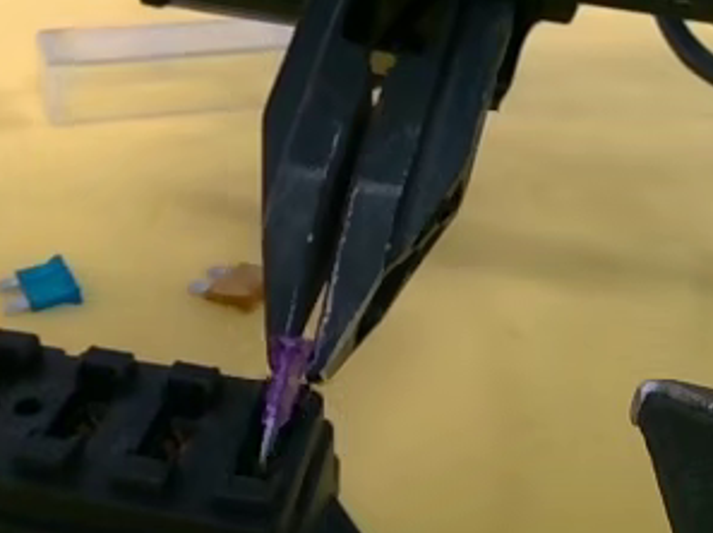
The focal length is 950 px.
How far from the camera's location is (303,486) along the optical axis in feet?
0.466

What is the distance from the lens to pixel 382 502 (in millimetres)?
172

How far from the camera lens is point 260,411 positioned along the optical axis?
0.475ft

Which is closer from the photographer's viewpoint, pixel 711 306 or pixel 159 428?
pixel 159 428

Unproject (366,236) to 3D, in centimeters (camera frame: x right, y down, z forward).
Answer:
(0.1, -0.4, 14.2)

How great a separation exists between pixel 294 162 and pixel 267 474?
49 millimetres

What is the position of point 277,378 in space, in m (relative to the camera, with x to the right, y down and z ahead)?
(-0.012, 0.017, 0.142)

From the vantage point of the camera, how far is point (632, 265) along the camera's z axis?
0.866ft

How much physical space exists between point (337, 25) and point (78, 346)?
3.86 inches

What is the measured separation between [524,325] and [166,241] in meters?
0.098

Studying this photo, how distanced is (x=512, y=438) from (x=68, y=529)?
0.308 feet

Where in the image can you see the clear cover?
(169, 63)

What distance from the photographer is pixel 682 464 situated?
0.098m

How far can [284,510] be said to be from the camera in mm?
131

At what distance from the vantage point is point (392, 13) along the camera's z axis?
0.551 ft

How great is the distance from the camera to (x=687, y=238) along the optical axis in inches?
11.01
